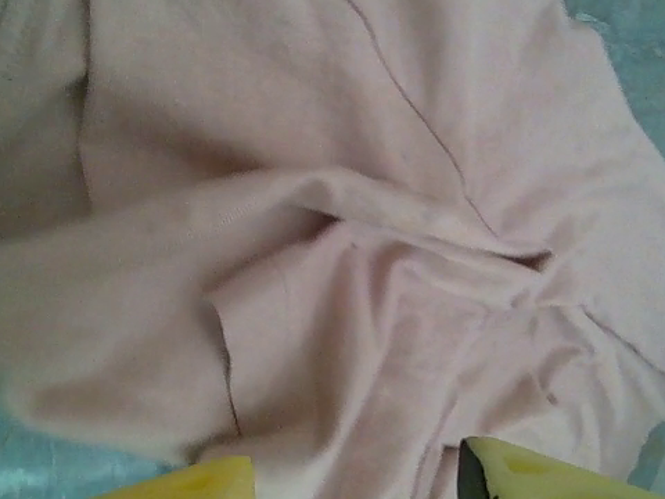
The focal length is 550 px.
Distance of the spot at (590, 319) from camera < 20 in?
Yes.
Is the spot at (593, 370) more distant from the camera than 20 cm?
Yes.
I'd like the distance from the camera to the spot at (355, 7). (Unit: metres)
0.170 m.
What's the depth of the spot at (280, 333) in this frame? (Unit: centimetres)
16.7 cm.
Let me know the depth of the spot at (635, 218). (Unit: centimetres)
34.3 cm.
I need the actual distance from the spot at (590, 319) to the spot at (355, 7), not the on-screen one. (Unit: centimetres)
27.2 cm.
